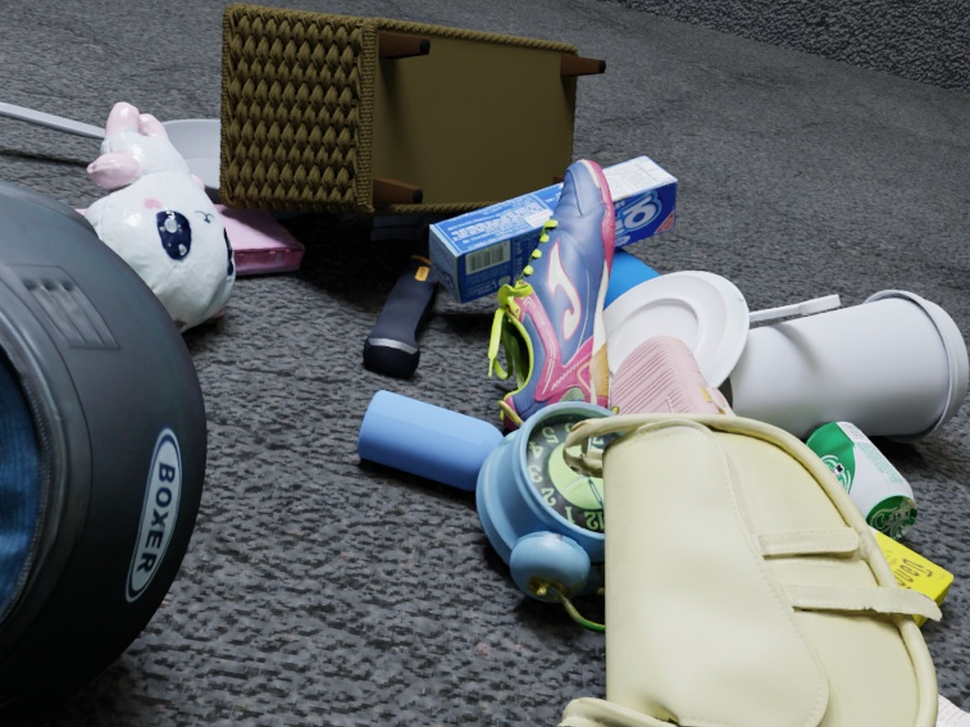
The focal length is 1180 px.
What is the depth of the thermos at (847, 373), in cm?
97.5
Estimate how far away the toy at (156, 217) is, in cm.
88.2
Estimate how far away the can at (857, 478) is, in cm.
89.1
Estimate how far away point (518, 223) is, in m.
1.00
